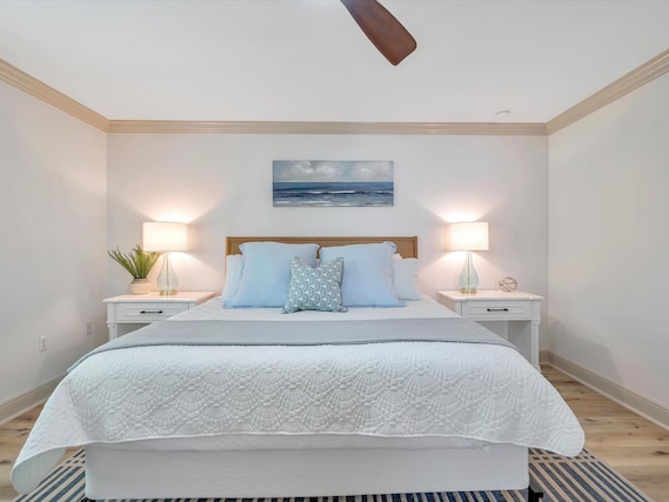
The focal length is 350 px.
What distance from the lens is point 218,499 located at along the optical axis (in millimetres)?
1591

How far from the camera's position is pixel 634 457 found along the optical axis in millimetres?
1853

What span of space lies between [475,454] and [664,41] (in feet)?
8.48

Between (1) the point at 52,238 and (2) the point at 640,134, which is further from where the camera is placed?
(1) the point at 52,238

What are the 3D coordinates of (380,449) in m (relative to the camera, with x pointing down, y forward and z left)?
(0.86, 1.49, -0.20)

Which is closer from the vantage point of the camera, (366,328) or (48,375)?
(366,328)

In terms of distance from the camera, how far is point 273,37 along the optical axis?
2.01 m

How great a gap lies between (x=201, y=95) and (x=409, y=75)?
1611mm

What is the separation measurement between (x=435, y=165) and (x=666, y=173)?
1688 mm

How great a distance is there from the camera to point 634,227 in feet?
7.85

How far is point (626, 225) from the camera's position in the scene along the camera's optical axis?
8.07 feet

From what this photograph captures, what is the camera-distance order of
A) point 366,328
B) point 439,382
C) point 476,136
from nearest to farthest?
point 439,382 < point 366,328 < point 476,136

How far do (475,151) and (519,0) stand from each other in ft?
5.72

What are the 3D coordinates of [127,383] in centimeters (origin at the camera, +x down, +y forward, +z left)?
(53, 140, 82)

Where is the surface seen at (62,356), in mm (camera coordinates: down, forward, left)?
(859, 2861, 2200)

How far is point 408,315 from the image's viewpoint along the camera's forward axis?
2133 millimetres

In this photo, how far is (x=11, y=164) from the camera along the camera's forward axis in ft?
7.97

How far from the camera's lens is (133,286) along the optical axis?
314 cm

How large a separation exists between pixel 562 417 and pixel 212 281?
2.94m

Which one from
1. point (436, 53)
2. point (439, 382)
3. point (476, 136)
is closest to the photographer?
point (439, 382)

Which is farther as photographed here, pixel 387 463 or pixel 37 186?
pixel 37 186

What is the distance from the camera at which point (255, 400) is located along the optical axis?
1.38 m

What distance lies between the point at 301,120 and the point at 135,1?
5.44ft
